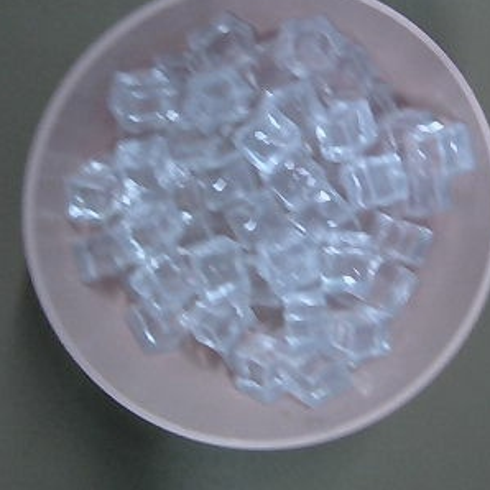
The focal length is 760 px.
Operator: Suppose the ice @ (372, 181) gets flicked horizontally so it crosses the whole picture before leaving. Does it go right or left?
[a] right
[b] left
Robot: b
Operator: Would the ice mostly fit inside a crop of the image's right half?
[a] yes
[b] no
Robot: a
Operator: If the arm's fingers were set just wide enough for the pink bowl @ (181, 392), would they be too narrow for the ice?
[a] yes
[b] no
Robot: b
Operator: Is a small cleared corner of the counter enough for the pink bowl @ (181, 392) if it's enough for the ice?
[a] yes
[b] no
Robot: b
